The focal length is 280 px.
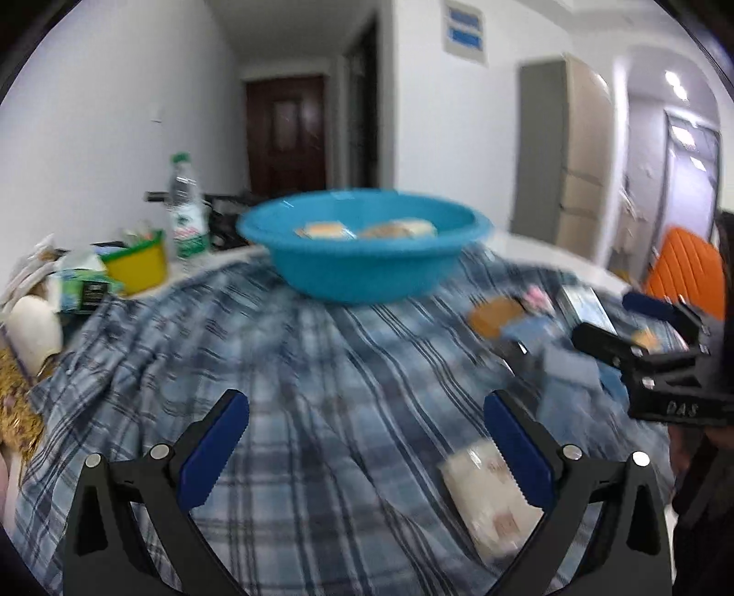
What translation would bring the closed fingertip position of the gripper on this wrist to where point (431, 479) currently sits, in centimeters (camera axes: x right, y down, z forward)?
(4.2, 7.5, 2.3)

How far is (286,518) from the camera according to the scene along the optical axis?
0.423ft

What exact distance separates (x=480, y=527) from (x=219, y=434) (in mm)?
144

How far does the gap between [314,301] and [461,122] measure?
1.728m

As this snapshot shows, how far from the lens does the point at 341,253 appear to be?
0.241 m

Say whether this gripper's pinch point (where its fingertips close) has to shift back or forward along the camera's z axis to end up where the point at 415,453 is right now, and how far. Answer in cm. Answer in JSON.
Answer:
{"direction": "forward", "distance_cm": 4.2}

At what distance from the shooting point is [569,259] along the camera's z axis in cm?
52.4

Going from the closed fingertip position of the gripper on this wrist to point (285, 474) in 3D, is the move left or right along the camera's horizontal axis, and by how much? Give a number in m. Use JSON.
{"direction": "left", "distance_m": 0.053}

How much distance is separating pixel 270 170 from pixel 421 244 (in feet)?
13.743

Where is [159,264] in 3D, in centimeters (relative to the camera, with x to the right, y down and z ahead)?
(-36.8, -7.9, 39.5)

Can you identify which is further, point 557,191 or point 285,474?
point 557,191

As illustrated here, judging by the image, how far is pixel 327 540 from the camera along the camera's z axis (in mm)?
118

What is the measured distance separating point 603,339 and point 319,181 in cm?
434.7

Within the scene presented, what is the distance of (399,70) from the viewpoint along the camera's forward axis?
3.882 feet

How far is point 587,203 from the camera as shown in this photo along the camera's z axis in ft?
4.428

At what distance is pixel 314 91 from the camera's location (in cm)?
313.7

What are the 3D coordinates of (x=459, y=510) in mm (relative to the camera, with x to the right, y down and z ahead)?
(55, 118, 128)

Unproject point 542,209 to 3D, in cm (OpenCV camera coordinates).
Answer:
(116.7, -66.2, 152.6)

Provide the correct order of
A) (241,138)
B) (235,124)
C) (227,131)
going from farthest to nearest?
(241,138) → (235,124) → (227,131)

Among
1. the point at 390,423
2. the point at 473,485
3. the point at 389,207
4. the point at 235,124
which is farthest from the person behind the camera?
the point at 235,124

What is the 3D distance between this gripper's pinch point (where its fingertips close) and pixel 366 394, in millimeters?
86

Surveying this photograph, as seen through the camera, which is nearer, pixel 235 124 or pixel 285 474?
pixel 285 474

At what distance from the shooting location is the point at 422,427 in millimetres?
190

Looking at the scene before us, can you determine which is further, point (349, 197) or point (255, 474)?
point (349, 197)

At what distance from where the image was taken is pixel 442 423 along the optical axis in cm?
19.2

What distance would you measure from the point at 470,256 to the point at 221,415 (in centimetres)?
45.7

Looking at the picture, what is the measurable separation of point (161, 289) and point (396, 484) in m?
0.472
